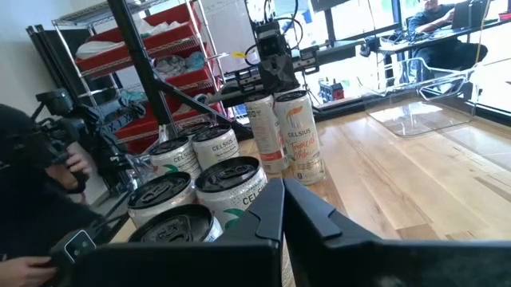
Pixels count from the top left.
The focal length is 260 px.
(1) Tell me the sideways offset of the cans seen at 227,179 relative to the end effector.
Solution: Left by 3.5 cm
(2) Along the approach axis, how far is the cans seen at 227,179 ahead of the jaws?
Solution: 8.0 cm
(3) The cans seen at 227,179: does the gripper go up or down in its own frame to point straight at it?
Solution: Down
